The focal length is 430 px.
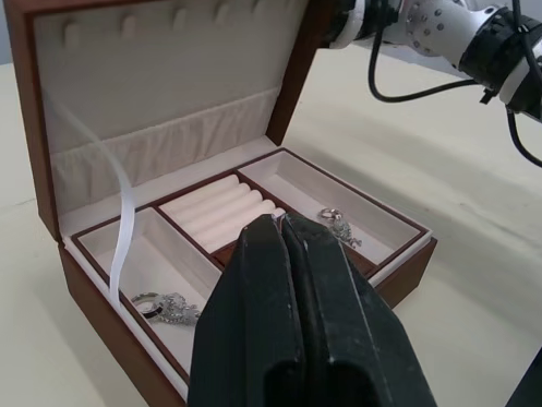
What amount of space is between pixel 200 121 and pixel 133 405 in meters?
0.217

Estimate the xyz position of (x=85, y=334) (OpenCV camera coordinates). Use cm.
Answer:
(-13.0, 9.1, 29.6)

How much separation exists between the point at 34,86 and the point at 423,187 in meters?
0.404

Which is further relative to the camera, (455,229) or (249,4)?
(455,229)

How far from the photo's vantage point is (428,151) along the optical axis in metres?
0.549

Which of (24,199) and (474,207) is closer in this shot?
(24,199)

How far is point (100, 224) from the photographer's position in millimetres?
300

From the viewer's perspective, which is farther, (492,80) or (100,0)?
(492,80)

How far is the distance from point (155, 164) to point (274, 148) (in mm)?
121

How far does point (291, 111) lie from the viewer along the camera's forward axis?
0.399 m

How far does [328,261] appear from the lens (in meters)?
0.075

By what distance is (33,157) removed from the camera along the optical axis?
10.14 inches

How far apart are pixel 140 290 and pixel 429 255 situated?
217mm

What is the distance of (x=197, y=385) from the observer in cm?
6.1

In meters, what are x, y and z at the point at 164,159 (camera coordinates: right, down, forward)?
(-0.088, -0.036, 0.349)

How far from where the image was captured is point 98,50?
0.786ft

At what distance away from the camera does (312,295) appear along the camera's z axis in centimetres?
6.8

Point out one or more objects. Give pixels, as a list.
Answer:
- white ribbon stay (125, 222)
